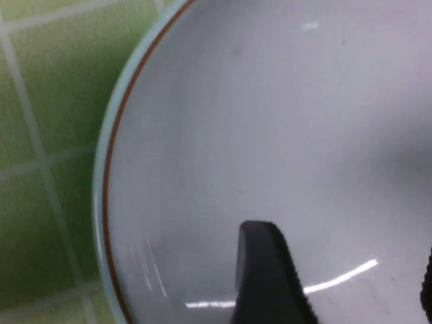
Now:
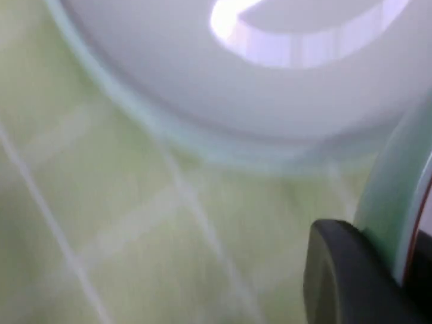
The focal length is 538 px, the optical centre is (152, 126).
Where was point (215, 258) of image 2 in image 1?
out of view
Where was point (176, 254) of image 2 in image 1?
out of view
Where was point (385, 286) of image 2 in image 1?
on the gripper
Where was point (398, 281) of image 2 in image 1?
on the gripper
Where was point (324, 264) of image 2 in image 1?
on the gripper
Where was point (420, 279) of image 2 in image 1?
on the gripper
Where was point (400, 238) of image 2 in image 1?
on the gripper
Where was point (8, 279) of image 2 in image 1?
out of view
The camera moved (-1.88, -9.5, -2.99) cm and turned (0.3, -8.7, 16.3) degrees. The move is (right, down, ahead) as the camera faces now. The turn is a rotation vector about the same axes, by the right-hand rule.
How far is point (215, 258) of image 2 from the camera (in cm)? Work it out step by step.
Match in image 1: out of view, so can't triangulate
Depth by eye ≈ 18.5 cm
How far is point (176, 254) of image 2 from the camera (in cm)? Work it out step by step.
Match in image 1: out of view, so can't triangulate
Depth by eye ≈ 18.4 cm
